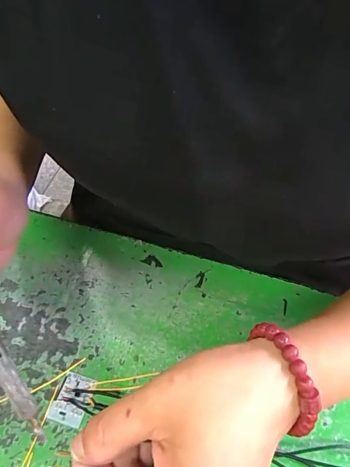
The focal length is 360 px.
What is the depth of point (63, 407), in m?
0.26
